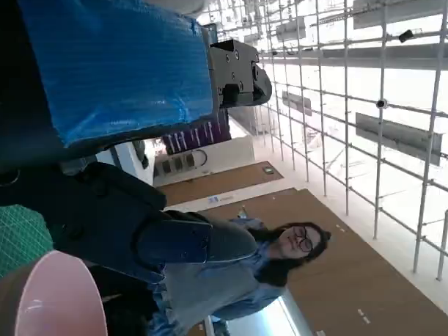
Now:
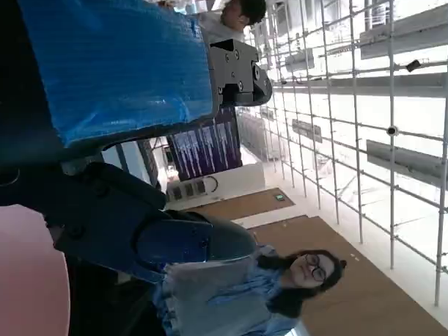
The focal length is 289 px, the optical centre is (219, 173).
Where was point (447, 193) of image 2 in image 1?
[431, 166]
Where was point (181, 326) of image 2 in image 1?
[172, 298]
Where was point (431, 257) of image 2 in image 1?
[412, 227]
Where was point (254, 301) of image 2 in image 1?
[243, 272]
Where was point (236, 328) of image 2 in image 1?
[225, 298]
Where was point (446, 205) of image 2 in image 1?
[429, 178]
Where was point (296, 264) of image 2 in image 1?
[284, 236]
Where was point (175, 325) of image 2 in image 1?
[166, 297]
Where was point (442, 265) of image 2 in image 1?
[422, 234]
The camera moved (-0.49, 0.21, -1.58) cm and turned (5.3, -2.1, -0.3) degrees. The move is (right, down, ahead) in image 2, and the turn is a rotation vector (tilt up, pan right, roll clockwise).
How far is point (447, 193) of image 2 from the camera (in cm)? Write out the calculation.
Match in image 1: (431, 166)
Lens distortion: small
With the camera's turn undone = (431, 166) rotated by (-5.3, 2.1, 0.3) degrees = (448, 194)
Disparity in x = 448 − 447 = 1 px, too small to triangulate
Estimated depth ≈ 250.2 cm
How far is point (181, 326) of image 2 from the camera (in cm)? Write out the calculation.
Match in image 1: (172, 298)
Lens distortion: small
With the camera's turn undone = (172, 298) rotated by (-5.3, 2.1, 0.3) degrees = (180, 330)
Disparity in y = 330 − 326 = 4 px, too small to triangulate
Estimated depth ≈ 116.0 cm
